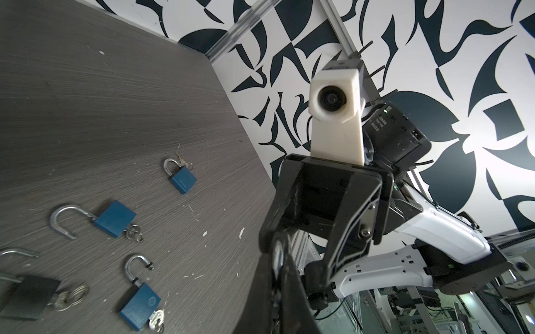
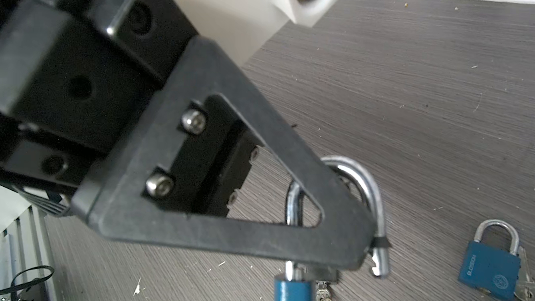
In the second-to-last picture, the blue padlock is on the left.
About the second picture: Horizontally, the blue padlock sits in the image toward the right.
